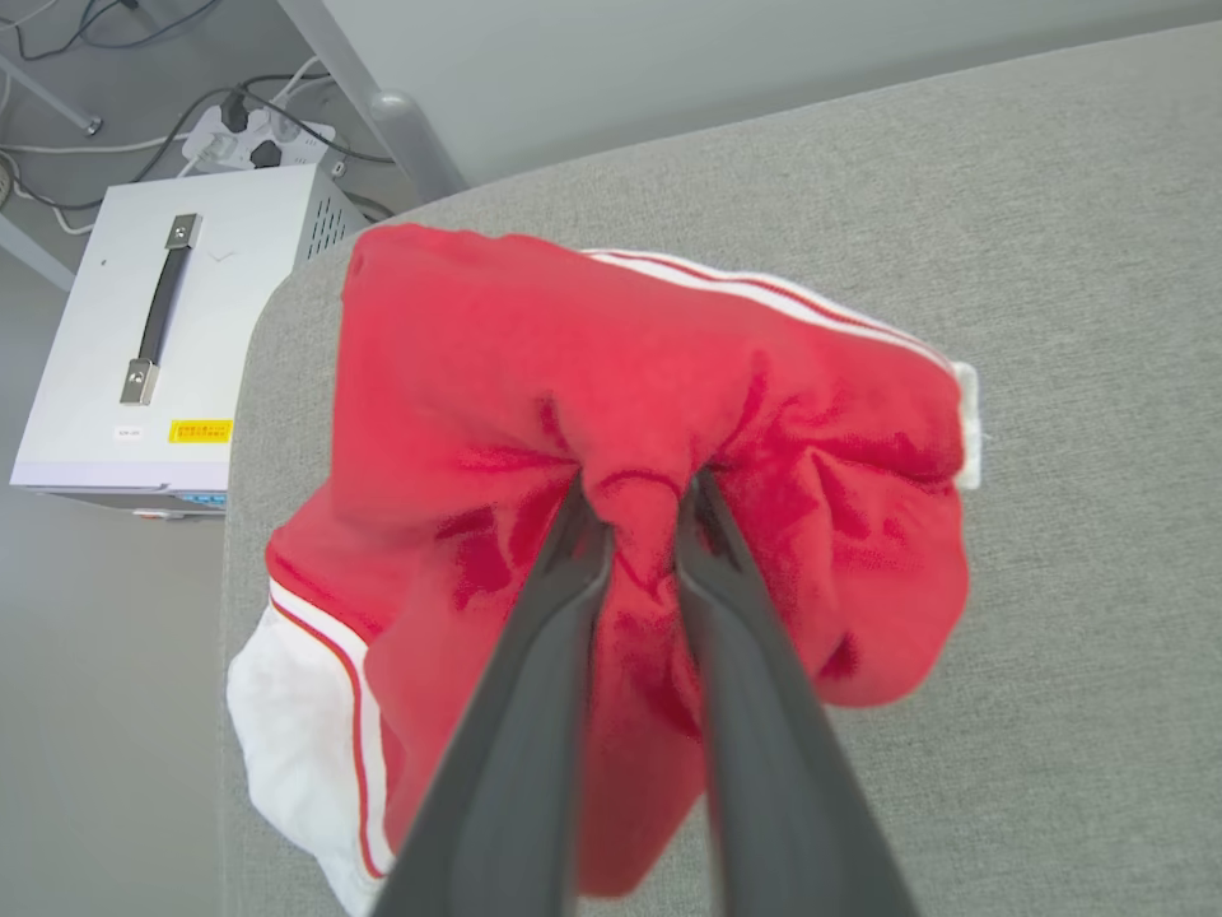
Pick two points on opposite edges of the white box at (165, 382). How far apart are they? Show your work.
Real size ~ 35.3 cm
Opposite edges: (118, 501), (250, 171)
Size in pixels = sqrt((250 - 118)**2 + (501 - 171)**2) = 355 px
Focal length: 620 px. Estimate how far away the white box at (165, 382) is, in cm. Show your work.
Distance from the camera = focal length * real size / size in pixels = 620 * 35.3 / 355 = 61.7 cm
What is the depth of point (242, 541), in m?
0.303
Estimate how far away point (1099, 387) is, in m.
0.233
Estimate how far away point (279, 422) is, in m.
0.319
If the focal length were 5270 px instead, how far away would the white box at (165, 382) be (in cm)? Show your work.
Distance from the camera = focal length * real size / size in pixels = 5270 * 35.3 / 355 = 524.0 cm
